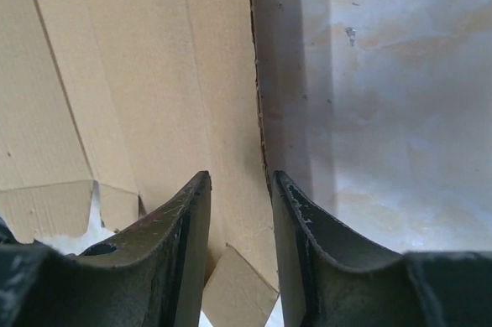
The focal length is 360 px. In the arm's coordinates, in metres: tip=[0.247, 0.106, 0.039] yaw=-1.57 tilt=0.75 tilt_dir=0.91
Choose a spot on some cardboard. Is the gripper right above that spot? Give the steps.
Cardboard: pixel (76, 56)
Going straight down, the gripper lands at: (260, 164)
Offset right in the picture: about -0.138 m
Offset up in the picture: about 0.027 m
Picture right, in the arm's axes = (cos(yaw), sin(yaw)) = (cos(-1.57), sin(-1.57)) = (0.001, -1.000)
Picture up, in the arm's axes = (-sin(yaw), cos(yaw)) = (1.000, 0.001)
Move = offset right * picture right + offset up * picture up = -0.138 * (0.001, -1.000) + 0.027 * (1.000, 0.001) = (0.027, 0.138) m
Target = tip + move = (0.247, 0.106) + (0.027, 0.138) = (0.274, 0.244) m
Length of the move = sqrt(0.027^2 + 0.138^2) = 0.141 m
Lined up (within 0.02 m)? 0.141 >= 0.02, so no
